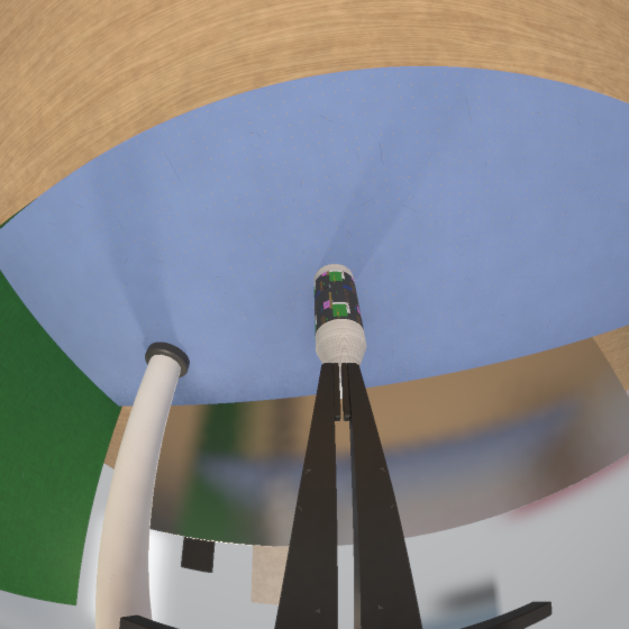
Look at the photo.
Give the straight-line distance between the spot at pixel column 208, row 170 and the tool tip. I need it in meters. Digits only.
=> 0.292
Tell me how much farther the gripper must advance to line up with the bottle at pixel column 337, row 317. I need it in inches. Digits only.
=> 6.1
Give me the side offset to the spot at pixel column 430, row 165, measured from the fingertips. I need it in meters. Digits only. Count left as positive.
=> -0.122
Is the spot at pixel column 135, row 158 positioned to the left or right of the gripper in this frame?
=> left
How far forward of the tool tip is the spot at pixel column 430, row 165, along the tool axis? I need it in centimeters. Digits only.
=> 26.5
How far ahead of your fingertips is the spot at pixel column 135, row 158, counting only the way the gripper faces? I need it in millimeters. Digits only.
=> 254
